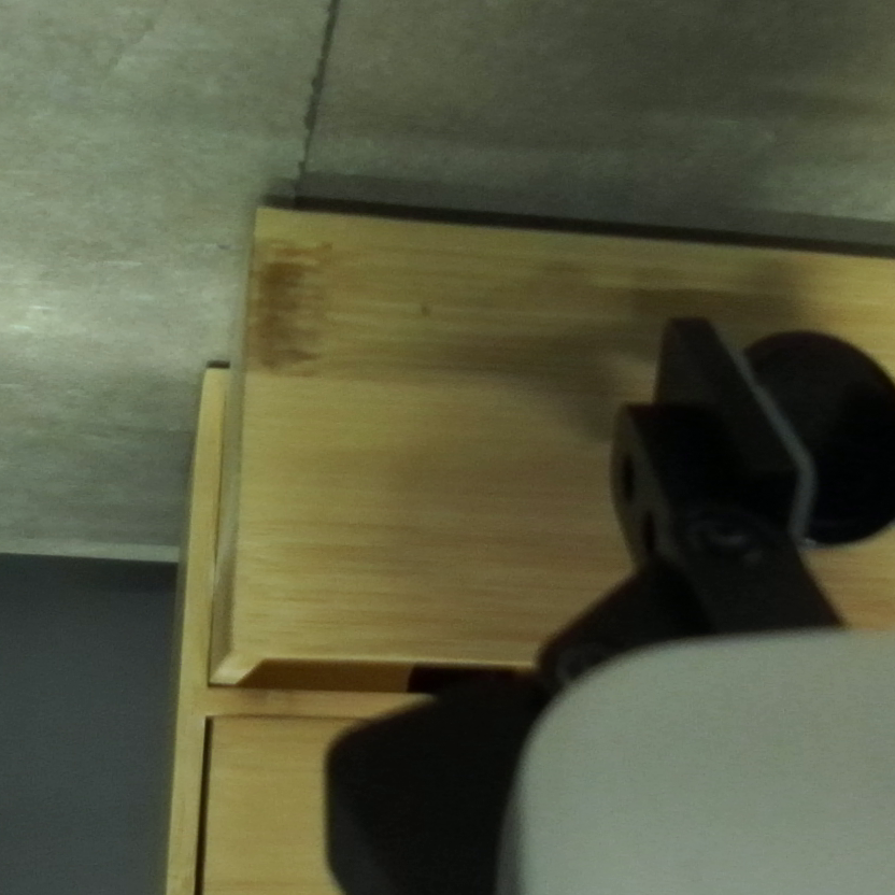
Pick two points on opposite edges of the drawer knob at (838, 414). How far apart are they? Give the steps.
Real size ≈ 2.9 cm
Edges: (811, 332), (878, 531)
Size in the image = √((878 - 811)² + (531 - 332)²) = 210 px
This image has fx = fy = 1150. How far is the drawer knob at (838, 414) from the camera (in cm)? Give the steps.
Distance from the camera = focal length · real size / size in the image = 1150 · 2.9 / 210 = 15.9 cm
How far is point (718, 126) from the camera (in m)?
0.176
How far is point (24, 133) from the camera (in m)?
0.184
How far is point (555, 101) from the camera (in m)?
0.170
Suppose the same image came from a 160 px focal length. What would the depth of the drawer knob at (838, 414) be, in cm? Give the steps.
Distance from the camera = focal length · real size / size in the image = 160 · 2.9 / 210 = 2.2 cm
